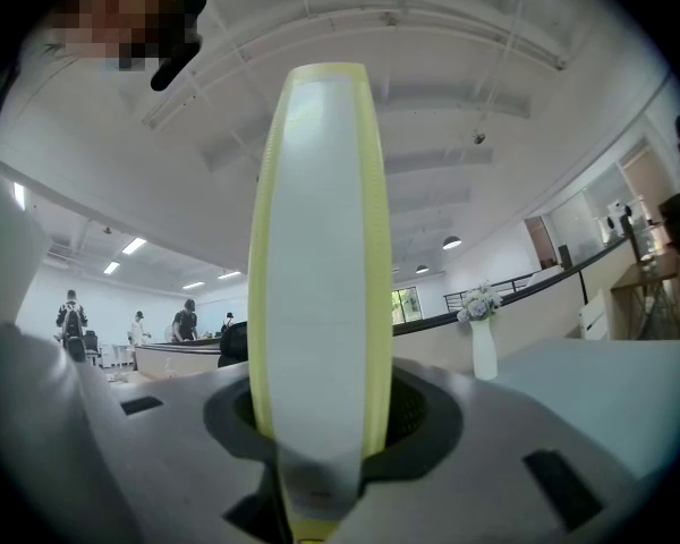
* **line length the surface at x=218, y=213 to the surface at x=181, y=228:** 749 mm
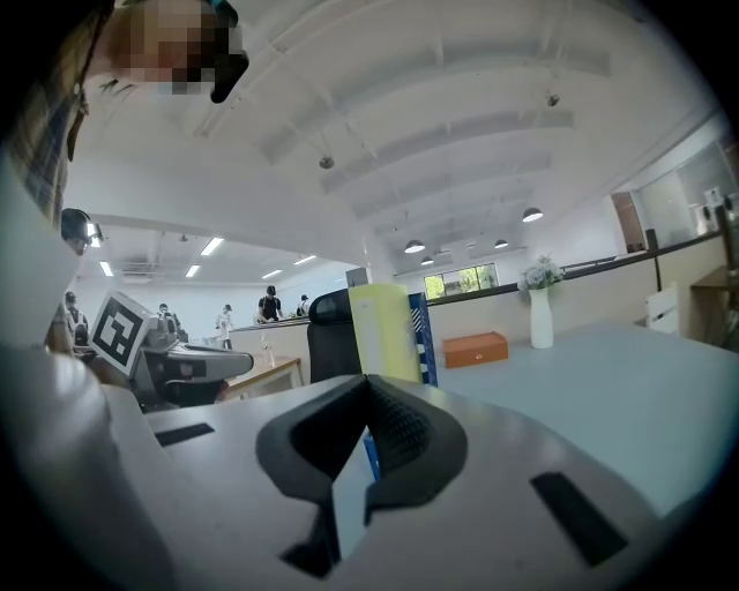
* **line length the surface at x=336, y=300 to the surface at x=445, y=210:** 4720 mm
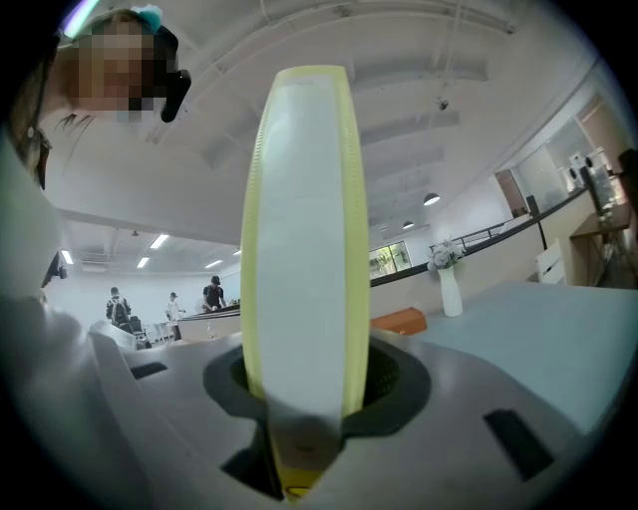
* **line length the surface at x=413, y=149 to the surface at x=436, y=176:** 1657 mm
